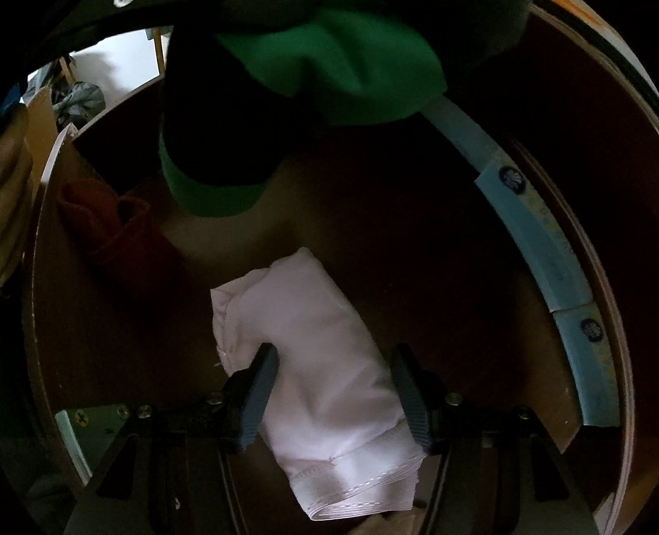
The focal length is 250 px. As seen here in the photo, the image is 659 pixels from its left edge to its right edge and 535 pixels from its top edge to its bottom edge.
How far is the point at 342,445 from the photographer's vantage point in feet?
0.27

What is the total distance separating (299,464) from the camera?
0.08 meters

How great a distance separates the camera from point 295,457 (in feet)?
0.28

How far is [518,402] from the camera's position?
108mm

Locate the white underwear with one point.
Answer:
[316, 353]
